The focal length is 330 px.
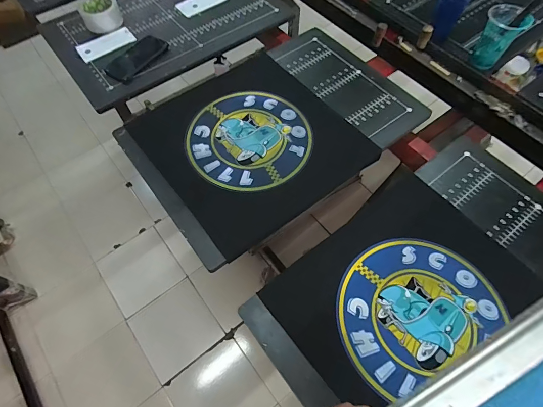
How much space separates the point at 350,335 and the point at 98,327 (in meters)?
1.277

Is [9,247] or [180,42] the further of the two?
[9,247]

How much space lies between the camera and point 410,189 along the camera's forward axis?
2.160ft

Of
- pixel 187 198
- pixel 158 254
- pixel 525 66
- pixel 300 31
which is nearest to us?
pixel 187 198

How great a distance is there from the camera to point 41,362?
1.333 m

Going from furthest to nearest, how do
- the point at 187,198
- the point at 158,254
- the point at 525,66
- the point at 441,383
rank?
the point at 525,66, the point at 158,254, the point at 187,198, the point at 441,383

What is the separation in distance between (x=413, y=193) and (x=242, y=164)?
1.140ft

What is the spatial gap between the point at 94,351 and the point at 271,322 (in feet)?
3.870

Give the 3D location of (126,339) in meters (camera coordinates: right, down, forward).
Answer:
(-0.605, 0.569, 1.387)

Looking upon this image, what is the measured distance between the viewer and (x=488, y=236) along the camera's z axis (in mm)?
610

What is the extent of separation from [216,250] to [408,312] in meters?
0.339

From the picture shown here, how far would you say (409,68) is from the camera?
0.861 meters

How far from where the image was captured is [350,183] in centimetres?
161.1

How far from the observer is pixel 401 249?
59.2 cm

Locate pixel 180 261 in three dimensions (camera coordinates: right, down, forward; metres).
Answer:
(-0.408, 0.260, 1.493)

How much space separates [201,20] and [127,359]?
1285 mm

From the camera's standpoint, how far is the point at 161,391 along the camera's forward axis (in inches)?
50.71

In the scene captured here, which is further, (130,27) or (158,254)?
(158,254)

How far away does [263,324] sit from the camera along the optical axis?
0.535 meters

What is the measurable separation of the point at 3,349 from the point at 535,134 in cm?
194.4

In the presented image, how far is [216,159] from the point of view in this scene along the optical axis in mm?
692

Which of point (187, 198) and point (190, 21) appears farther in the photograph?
point (190, 21)

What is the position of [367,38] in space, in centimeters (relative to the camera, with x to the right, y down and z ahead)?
(26.0, -44.9, 90.1)
